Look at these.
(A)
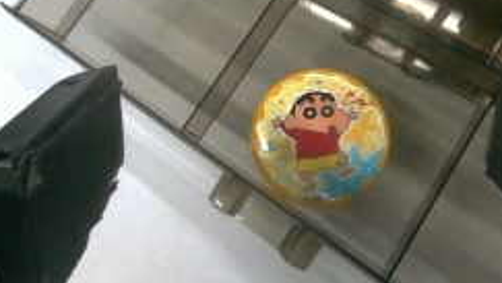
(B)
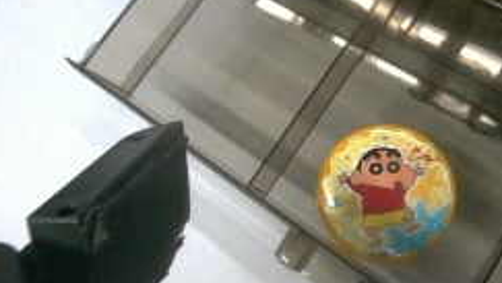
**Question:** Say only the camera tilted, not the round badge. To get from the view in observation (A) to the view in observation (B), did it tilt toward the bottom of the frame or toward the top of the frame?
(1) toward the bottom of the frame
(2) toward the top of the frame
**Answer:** 2

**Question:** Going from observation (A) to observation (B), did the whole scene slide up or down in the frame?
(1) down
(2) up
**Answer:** 1

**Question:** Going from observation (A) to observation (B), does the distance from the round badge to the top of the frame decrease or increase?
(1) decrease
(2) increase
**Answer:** 2

